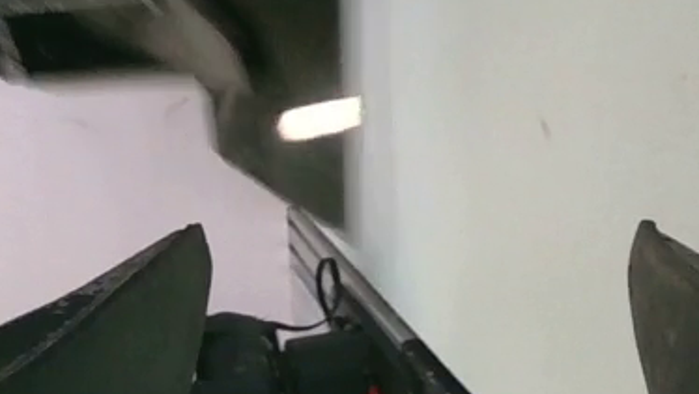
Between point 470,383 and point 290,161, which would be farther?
point 470,383

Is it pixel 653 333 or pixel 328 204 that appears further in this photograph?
pixel 328 204

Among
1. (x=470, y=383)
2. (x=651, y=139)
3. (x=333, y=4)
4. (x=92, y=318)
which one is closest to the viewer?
(x=92, y=318)

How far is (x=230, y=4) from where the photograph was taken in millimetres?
186

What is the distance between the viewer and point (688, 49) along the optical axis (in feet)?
0.834

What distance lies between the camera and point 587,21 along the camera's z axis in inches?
12.17

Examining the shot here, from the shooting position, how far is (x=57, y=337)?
95 mm

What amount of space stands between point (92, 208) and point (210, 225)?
0.122m

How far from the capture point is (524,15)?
1.173 feet

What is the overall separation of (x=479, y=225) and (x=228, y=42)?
270 millimetres

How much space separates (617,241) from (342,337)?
1.154 ft

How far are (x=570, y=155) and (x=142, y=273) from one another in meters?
0.249

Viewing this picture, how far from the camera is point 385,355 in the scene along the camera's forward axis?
582mm

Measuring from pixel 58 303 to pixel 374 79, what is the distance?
483 mm

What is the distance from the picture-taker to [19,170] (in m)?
0.821

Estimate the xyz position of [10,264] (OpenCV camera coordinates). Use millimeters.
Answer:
(-334, 66, 839)

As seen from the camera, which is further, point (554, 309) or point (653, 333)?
point (554, 309)

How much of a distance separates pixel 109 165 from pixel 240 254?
0.172 meters

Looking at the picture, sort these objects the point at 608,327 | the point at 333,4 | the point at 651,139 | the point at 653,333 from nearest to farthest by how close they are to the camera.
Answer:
1. the point at 653,333
2. the point at 333,4
3. the point at 651,139
4. the point at 608,327

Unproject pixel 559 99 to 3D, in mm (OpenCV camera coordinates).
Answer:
(90, -42, 337)

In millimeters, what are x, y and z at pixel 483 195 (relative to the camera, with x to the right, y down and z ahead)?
(72, -1, 424)

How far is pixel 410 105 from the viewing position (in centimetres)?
51.5

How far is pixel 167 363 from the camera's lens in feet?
0.420
